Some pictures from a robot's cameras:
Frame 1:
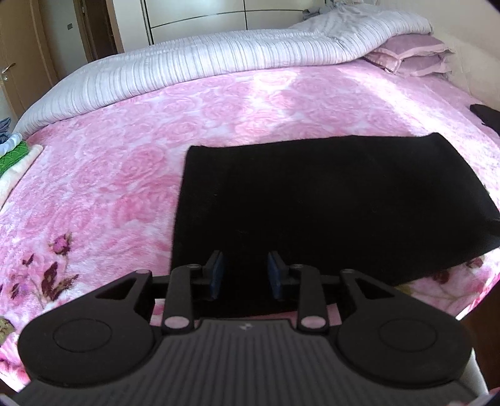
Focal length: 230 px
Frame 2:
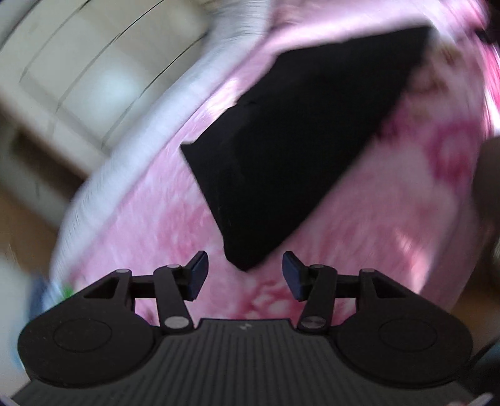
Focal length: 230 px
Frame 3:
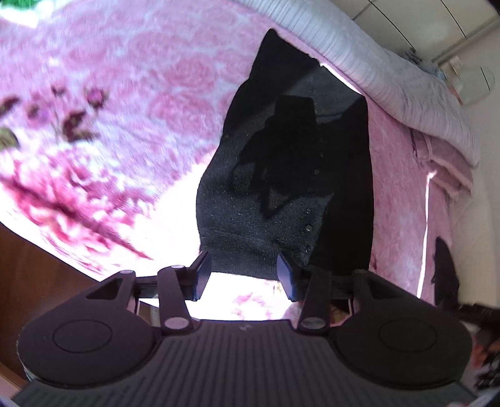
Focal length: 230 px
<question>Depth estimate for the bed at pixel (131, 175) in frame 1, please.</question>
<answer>34.4 cm</answer>
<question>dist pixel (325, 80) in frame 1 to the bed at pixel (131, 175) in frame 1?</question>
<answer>59.9 cm</answer>
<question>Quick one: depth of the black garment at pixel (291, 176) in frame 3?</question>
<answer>40.4 cm</answer>
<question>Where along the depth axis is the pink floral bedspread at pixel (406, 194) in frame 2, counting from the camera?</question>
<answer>14.7 cm</answer>
